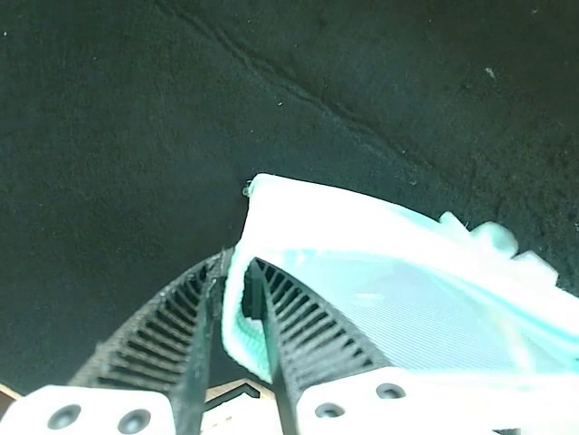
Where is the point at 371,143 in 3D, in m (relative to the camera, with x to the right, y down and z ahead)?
(0.065, -0.048, 0.290)

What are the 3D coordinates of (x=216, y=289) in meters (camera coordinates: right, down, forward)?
(-0.019, 0.023, 0.123)

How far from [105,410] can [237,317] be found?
0.06 m

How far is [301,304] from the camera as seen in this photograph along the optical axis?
0.349 feet

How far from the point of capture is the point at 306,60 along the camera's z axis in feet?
0.99

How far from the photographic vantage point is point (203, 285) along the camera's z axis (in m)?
0.12

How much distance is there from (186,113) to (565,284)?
0.28m

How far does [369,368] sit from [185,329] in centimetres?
4.4

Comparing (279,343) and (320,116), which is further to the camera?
(320,116)

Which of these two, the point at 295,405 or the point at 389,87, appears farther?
the point at 389,87

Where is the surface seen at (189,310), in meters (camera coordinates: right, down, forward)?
(-0.023, 0.025, 0.107)

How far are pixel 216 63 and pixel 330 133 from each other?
0.10 m

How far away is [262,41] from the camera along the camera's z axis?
0.31 m

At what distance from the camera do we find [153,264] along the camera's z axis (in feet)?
0.95

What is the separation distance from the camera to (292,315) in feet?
0.34

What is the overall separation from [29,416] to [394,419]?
62 millimetres

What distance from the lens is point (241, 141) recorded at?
297mm

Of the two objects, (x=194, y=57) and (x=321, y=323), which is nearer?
(x=321, y=323)

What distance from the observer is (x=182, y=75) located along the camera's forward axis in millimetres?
303

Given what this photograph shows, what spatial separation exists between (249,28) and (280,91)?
2.14 inches

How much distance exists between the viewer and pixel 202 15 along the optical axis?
0.31 meters
